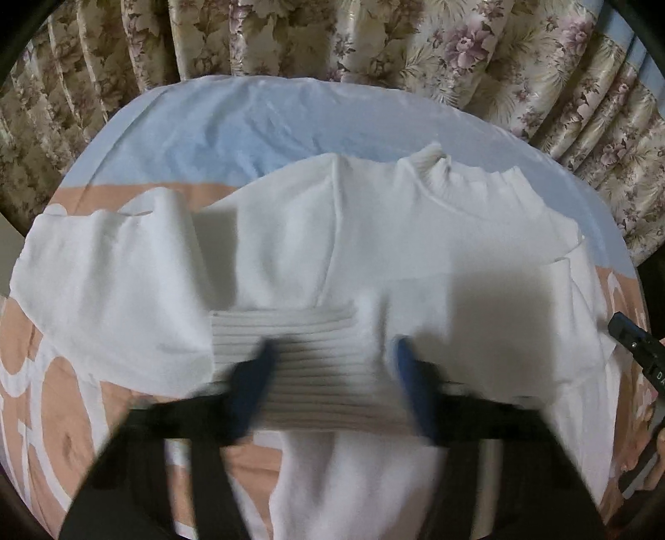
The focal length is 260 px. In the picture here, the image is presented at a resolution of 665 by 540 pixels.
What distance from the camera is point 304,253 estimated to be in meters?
0.16

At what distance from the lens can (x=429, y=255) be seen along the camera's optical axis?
17.2 cm

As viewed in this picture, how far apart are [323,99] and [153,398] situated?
1.097ft

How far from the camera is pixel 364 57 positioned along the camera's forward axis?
15.26 inches

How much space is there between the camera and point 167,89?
0.24 metres

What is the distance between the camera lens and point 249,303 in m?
0.14

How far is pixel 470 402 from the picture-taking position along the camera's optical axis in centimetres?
7.1

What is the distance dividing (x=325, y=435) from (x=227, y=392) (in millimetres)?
66

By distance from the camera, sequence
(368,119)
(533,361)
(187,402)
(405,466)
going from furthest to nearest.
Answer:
(368,119) > (533,361) > (405,466) > (187,402)

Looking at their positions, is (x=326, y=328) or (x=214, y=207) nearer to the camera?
(x=326, y=328)

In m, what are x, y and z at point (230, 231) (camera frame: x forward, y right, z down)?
(0.160, -0.068, -0.027)

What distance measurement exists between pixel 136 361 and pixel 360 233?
0.558 feet

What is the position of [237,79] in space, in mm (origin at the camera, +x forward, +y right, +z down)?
(259, -132, -266)

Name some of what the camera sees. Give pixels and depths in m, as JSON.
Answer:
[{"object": "white sweater", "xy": [416, 249], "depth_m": 0.172}]

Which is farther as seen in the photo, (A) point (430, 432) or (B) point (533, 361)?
(B) point (533, 361)

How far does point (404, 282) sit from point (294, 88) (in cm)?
28.0

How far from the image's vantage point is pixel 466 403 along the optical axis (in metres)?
0.07

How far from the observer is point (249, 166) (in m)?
0.20
